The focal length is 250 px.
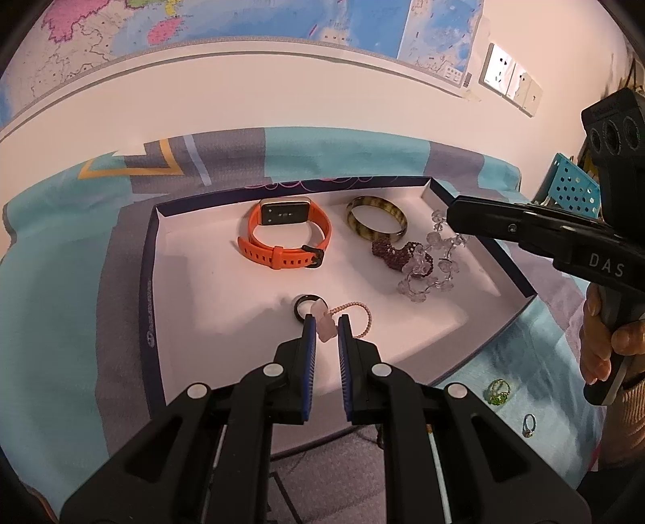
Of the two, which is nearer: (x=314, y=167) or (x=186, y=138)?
(x=186, y=138)

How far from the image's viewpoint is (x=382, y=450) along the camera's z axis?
0.109 m

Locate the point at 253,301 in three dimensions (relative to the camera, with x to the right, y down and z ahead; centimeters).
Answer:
(-4.7, 2.8, 15.9)

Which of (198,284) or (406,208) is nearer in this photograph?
(198,284)

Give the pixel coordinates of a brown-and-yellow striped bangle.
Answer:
[377,218]

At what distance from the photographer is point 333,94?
10.07 inches

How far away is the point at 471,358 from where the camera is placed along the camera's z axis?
0.125 meters

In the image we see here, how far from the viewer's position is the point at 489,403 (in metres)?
0.131

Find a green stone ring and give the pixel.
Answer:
(499, 393)

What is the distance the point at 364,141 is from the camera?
0.990 feet

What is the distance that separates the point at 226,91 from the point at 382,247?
23.3 cm

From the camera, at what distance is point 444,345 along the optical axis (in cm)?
16.0

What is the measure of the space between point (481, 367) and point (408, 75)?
1.154 feet

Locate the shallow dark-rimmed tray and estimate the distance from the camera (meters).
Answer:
(155, 250), 0.150 meters

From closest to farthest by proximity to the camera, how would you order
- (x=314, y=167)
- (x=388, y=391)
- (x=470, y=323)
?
(x=388, y=391), (x=470, y=323), (x=314, y=167)

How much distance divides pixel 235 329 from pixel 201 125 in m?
0.231

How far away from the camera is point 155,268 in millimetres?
142

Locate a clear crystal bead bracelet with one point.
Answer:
[427,274]

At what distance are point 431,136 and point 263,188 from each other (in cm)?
30.6

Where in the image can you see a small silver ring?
[529,425]

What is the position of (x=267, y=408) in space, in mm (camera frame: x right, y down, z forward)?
(-17, 45, 63)

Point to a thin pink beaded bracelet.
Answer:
[355,319]

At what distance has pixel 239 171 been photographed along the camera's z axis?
0.268m
